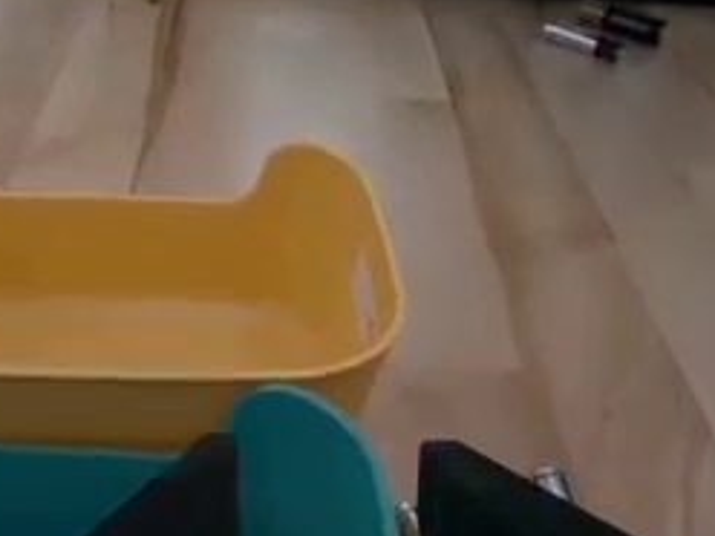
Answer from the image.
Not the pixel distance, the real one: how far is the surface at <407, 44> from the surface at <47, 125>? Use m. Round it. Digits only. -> 0.20
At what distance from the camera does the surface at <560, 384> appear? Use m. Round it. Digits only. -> 0.29
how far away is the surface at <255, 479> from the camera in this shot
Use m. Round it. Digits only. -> 0.19
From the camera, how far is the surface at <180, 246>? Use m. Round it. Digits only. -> 0.28
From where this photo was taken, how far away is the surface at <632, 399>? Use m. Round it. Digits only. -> 0.29
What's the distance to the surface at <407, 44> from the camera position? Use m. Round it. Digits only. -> 0.50
